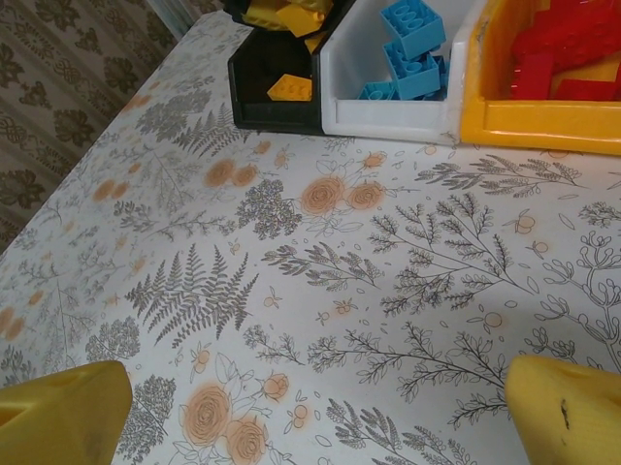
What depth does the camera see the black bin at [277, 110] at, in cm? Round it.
Looks like 36cm.
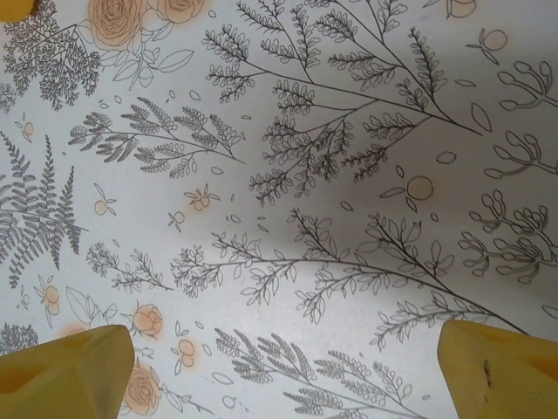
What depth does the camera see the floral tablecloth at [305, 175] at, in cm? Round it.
Looks like 14cm.
